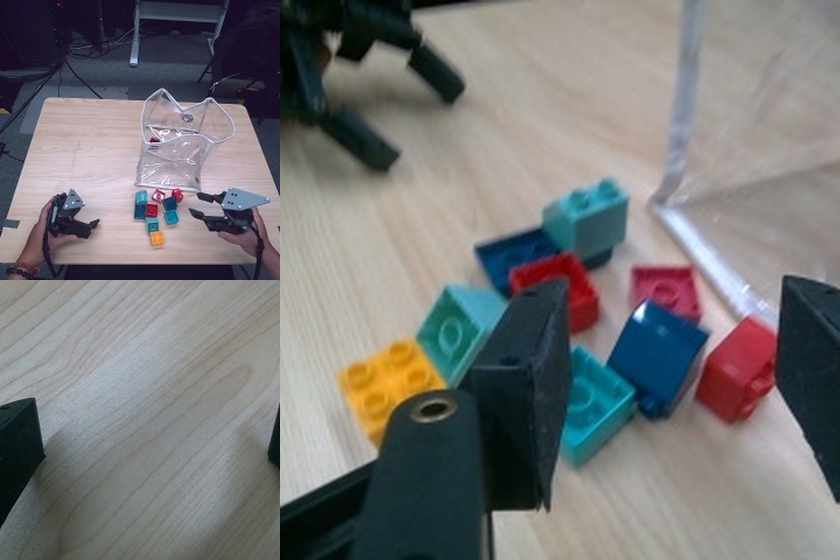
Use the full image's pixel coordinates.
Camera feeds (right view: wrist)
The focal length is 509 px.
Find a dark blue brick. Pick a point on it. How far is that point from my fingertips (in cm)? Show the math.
Where the fingertips would meet: pixel (673, 309), depth ~ 11.2 cm
Dark blue brick: pixel (661, 356), depth ~ 20.3 cm
Forward = object depth - fingertip depth = 20.3 - 11.2 = 9.1 cm
Right of the fingertips ~ 0.2 cm
Down from the fingertips ~ 2.4 cm
Distance = sqrt(forward**2 + right**2 + down**2) = sqrt(9.1**2 + 0.2**2 + 2.4**2) = 9.4 cm
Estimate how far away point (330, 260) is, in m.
0.26
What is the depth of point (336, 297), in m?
0.24
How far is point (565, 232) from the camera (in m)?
0.24
